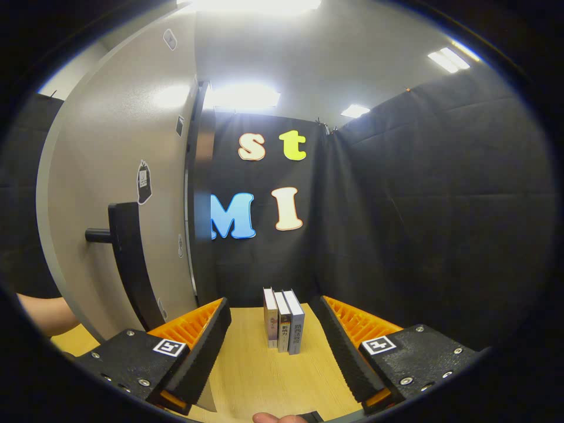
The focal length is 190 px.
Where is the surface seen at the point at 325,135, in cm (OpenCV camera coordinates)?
(38.8, -75.3, 148.9)

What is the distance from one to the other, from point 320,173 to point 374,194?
505mm

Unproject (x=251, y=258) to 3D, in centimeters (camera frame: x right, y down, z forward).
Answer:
(-16.6, 29.7, 100.3)

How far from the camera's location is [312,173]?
132.2cm

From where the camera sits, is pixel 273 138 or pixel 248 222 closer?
pixel 248 222

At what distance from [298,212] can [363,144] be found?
64.7cm

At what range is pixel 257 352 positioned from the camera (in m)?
0.471

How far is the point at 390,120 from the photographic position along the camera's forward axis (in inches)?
30.77

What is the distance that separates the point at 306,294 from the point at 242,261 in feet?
1.490

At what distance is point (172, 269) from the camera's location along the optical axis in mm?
265

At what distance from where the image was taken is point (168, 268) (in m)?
0.247

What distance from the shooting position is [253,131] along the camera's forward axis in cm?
136.3

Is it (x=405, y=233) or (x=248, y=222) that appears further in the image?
(x=248, y=222)

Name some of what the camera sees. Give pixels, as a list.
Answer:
- cabinet door [114,176]

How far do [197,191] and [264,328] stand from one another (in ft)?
2.082

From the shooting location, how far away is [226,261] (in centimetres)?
95.8

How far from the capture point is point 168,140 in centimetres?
25.2

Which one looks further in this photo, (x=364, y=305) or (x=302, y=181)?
(x=302, y=181)
